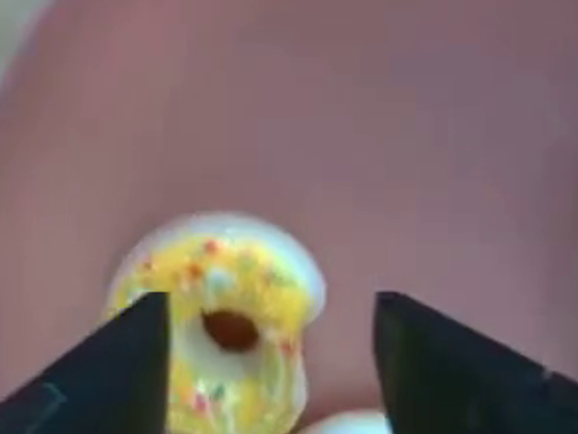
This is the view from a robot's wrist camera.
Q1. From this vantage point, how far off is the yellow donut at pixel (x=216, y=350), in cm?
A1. about 14.1 cm

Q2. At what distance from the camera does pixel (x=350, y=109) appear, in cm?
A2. about 13.3 cm

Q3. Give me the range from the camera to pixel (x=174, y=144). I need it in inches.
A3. about 5.4 in

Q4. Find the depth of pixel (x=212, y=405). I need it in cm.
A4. about 13.9 cm

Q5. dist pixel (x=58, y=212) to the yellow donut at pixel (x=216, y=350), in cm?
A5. about 4.8 cm

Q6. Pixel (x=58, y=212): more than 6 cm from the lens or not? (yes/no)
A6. yes

